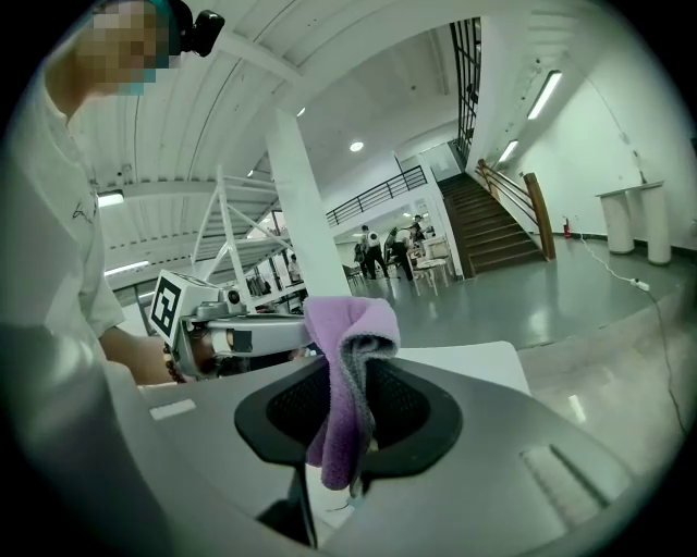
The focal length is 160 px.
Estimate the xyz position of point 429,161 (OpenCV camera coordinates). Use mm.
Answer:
(3712, -5221, 6303)

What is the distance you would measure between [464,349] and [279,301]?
22.894ft

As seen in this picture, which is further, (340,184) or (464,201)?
(340,184)

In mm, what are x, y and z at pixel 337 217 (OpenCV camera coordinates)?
(-580, -2671, 7439)

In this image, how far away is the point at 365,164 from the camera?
22.332 feet

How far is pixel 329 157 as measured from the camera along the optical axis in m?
5.949

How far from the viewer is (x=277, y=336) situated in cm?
13.4

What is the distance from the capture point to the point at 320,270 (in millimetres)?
1208

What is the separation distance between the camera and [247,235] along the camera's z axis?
77.92 inches

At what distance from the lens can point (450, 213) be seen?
2.226 meters

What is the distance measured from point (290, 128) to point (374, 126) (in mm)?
5784

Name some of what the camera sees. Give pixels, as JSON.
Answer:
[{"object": "purple fleecy cloth", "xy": [346, 359]}]

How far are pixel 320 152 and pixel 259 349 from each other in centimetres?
733.5

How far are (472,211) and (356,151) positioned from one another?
5.366 metres

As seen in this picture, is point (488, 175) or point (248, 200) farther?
point (488, 175)

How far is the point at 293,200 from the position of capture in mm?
1150

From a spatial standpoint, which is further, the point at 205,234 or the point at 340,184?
the point at 340,184

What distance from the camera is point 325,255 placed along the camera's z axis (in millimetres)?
1236
